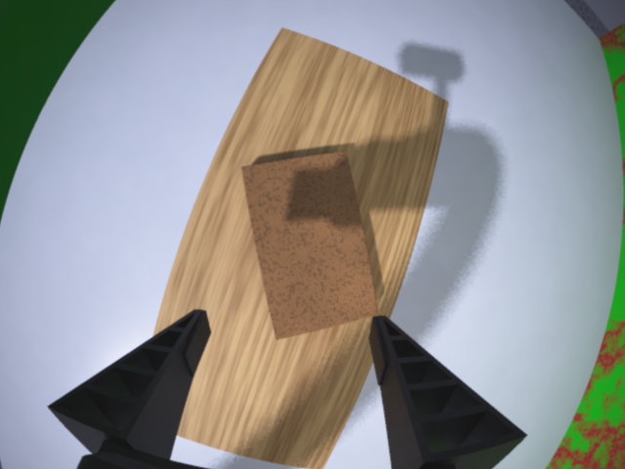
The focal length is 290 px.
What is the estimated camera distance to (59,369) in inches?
7.97

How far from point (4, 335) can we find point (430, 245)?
0.492m

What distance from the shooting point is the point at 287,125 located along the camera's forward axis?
25.3cm

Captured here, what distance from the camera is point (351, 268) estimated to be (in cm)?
23.3

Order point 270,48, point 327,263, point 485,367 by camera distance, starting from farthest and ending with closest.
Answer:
point 485,367 → point 270,48 → point 327,263

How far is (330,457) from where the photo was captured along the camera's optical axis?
246 millimetres

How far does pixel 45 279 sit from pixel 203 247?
0.182 m

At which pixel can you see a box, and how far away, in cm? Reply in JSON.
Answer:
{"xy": [310, 243], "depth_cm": 22.8}

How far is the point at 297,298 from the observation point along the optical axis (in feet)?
0.737

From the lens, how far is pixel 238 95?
24.6 centimetres

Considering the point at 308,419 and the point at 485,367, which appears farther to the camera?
the point at 485,367

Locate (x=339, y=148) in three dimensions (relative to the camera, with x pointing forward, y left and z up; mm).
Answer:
(260, -25, 78)

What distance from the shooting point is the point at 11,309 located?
193mm

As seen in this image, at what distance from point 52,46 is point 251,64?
40.5 centimetres

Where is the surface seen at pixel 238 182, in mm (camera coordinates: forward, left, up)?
(244, 64, 45)

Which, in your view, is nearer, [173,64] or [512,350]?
[173,64]

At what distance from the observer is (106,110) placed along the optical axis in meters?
0.223

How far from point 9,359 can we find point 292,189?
38.8 centimetres
